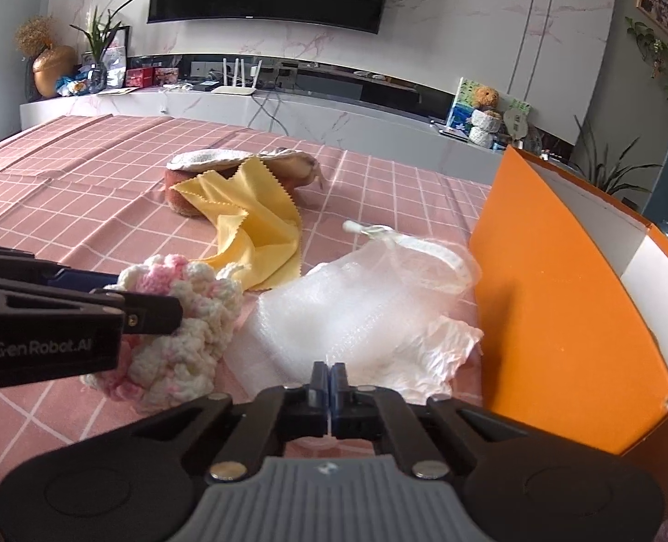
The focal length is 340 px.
### Give the 3D distance separating the point at (x=366, y=181) and the point at (x=247, y=8). [metres] Reply in plain English.
A string stretched from the point at (x=366, y=181) to the point at (x=247, y=8) would measure 1.43 m.

### Give the 3D distance separating the point at (x=489, y=213) and the point at (x=235, y=14). [metres] Reply in plain English.
A string stretched from the point at (x=489, y=213) to the point at (x=235, y=14) would measure 1.60 m.

### Give the 3D distance separating the point at (x=290, y=111) and the point at (x=72, y=265). [metres] Reply in plain English.
A string stretched from the point at (x=290, y=111) to the point at (x=72, y=265) would measure 1.34 m.

### what depth is the point at (x=72, y=265) at
[metres] Reply in plain English.
Measured from the camera, the point at (x=72, y=265) is 0.21 m away.

### Which has the larger distance to the camera, the point at (x=366, y=181) or the point at (x=247, y=8)? Reply in plain English.
Between the point at (x=366, y=181) and the point at (x=247, y=8), the object deeper in the scene is the point at (x=247, y=8).

